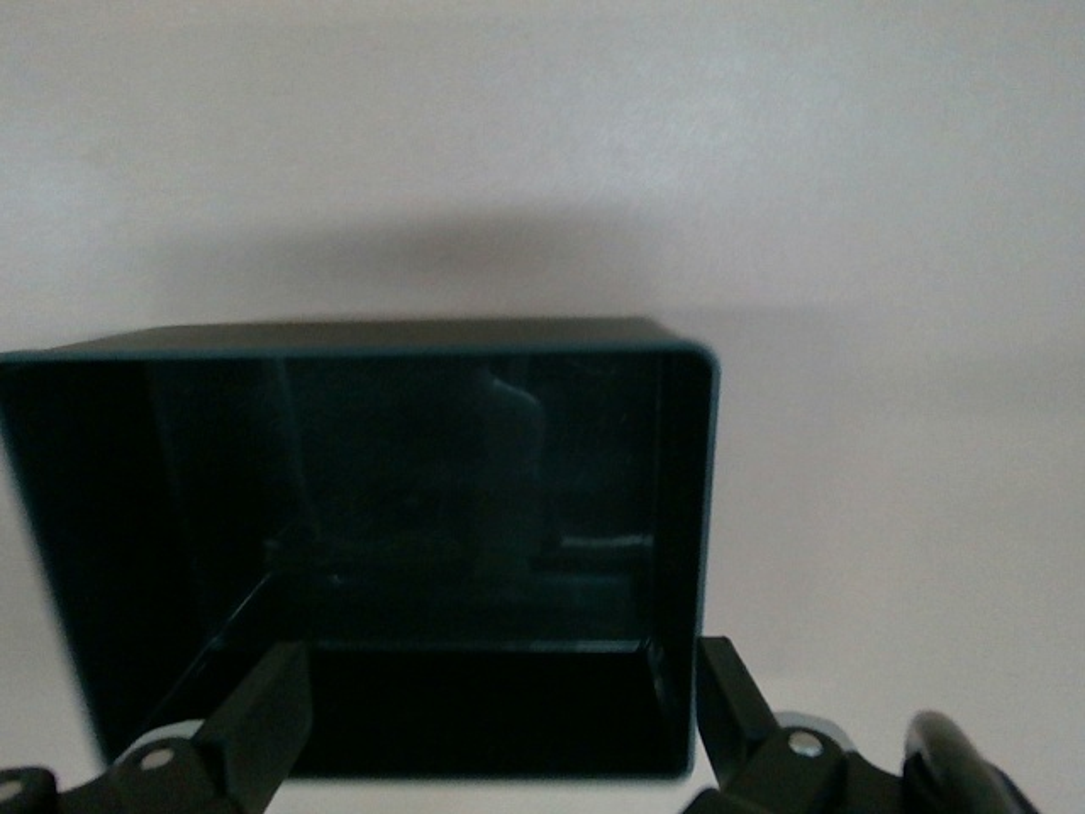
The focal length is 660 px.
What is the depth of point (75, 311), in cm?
38.1
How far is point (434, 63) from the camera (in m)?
0.33
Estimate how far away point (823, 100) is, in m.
0.33
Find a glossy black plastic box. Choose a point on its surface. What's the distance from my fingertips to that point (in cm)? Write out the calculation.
Where the fingertips would meet: pixel (503, 648), depth ≈ 16.4 cm
Glossy black plastic box: pixel (461, 507), depth ≈ 39.8 cm
Forward = object depth − fingertip depth = 39.8 − 16.4 = 23.4 cm
Right of the fingertips ≈ -4.1 cm
Down from the fingertips ≈ 0.0 cm
Straight-line distance = √(forward² + right² + down²) = √(23.4² + (-4.1)² + 0.0²) = 23.8 cm
